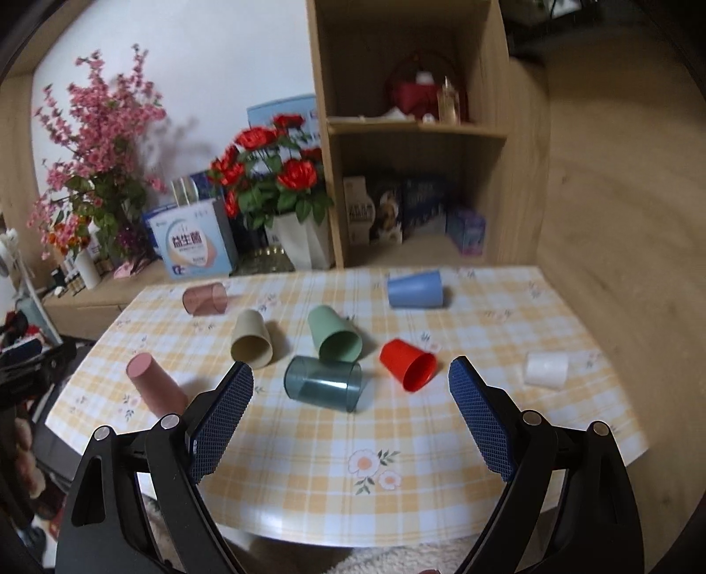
Operator: If you measured from the camera, how much farther would pixel (x=534, y=271) be than pixel (x=338, y=454), in meters? A rough figure will do.
Robot: 0.31
Operator: is pixel (x=489, y=241) nearer to camera compared to pixel (x=163, y=349)
Robot: No
Operator: Of pixel (x=286, y=190) and pixel (x=426, y=234), which sits deeper in the scene?
Robot: pixel (x=426, y=234)
Operator: If I'm looking through this camera, how far away is pixel (x=506, y=129), in meters? A rough figure will do.
Robot: 0.47
